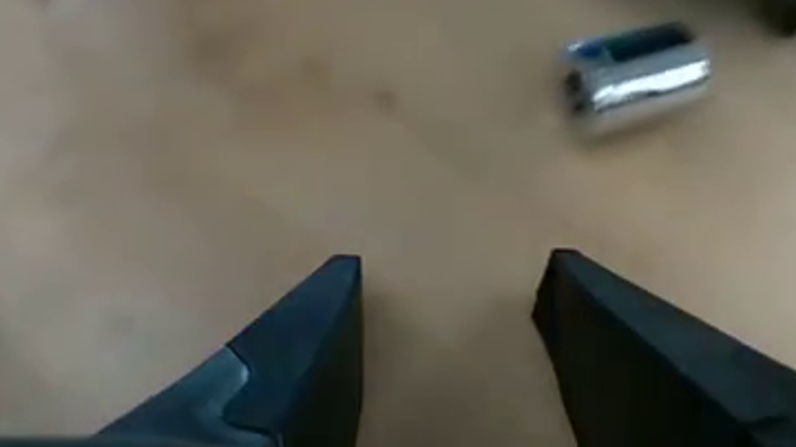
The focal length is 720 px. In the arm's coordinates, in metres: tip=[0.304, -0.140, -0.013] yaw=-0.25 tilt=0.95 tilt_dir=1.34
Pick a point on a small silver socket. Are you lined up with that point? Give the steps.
Small silver socket: pixel (635, 71)
Spot straight below the gripper: (464, 293)
Error right in the image ≈ 0.031 m
Error up in the image ≈ 0.039 m
Image right, in the arm's axes = (cos(yaw), sin(yaw)) = (cos(-0.25), sin(-0.25)) = (0.969, -0.247)
Image up, in the arm's axes = (-sin(yaw), cos(yaw)) = (0.247, 0.969)
Move = error right * image right + error up * image up = 0.031 * (0.969, -0.247) + 0.039 * (0.247, 0.969) = (0.040, 0.030) m
New position = tip + move = (0.304, -0.140) + (0.040, 0.030) = (0.344, -0.110) m
Distance to move = sqrt(0.040^2 + 0.030^2) = 0.050 m
Lined up (within 0.02 m)? 0.050 >= 0.02, so no
